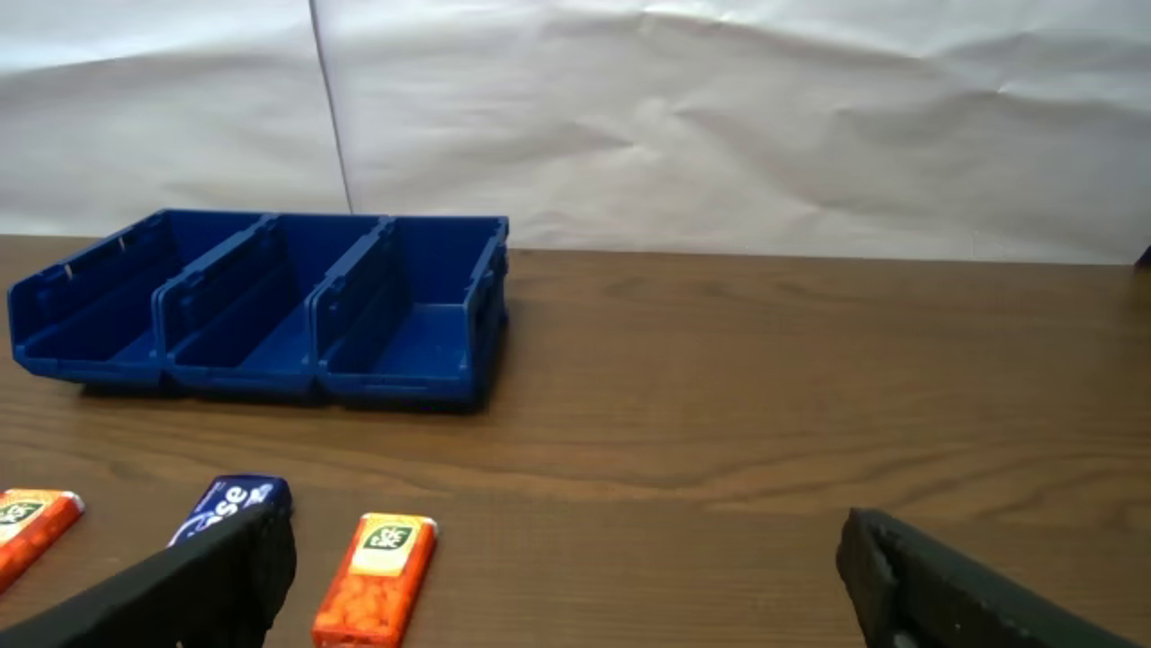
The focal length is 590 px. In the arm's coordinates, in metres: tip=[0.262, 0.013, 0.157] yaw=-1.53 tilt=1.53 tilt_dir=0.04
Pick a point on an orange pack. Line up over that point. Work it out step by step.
Orange pack: pixel (376, 576)
Spot straight below the gripper: below the image
Offset right in the image ~ -0.090 m
Offset up in the image ~ 0.096 m
Image right, in the arm's axes = (cos(yaw), sin(yaw)) = (cos(-1.53), sin(-1.53)) = (0.041, -0.999)
Image up, in the arm's axes = (-sin(yaw), cos(yaw)) = (0.999, 0.041)
Move = offset right * image right + offset up * image up = -0.090 * (0.041, -0.999) + 0.096 * (0.999, 0.041) = (0.092, 0.094) m
New position = tip + move = (0.262, 0.013) + (0.092, 0.094) = (0.354, 0.107) m
Distance to move = sqrt(0.092**2 + 0.094**2) = 0.132 m
Already lined up (within 0.02 m)? 0.132 >= 0.02, so no
